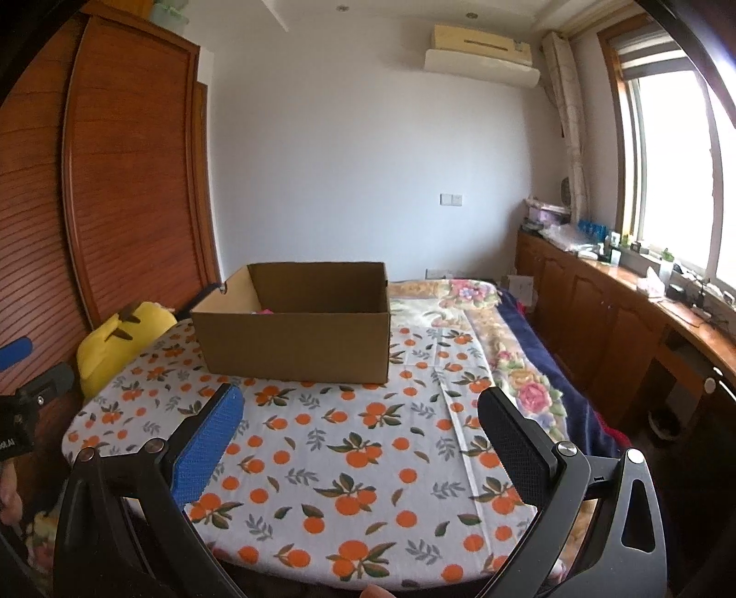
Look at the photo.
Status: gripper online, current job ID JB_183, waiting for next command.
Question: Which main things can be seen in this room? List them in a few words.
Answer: Bed, cardboard box, wardrobe, air conditioner, window, curtain, cabinets

Question: Hey, which is nearer the camera, the spot at pixel column 209, row 189 or the yellow plush toy at column 120, row 340? Use a full sentence.
Answer: The spot at pixel column 209, row 189 and the yellow plush toy at column 120, row 340 differ in depth, and the closer of them is the yellow plush toy at column 120, row 340.

Question: What's the distance to the spot at pixel column 525, row 251 from the camera position? Use a full sentence.
Answer: The range from the camera to the spot at pixel column 525, row 251 is 1.91 meters.

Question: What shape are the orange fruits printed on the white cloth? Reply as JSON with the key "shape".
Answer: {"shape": "round"}

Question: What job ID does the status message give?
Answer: The job ID given is JB_183.

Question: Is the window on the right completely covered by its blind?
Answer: No, the window is mostly uncovered.

Question: If I'm looking through this camera, how far away is the open brown cardboard box at column 299, row 340? Use a full sentence.
Answer: The range from the camera to the open brown cardboard box at column 299, row 340 is 0.39 meters.

Question: How far off is the spot at column 483, row 322 from whoever took this picture? Use a full sentence.
Answer: The z-distance from the camera to the spot at column 483, row 322 is 1.11 meters.

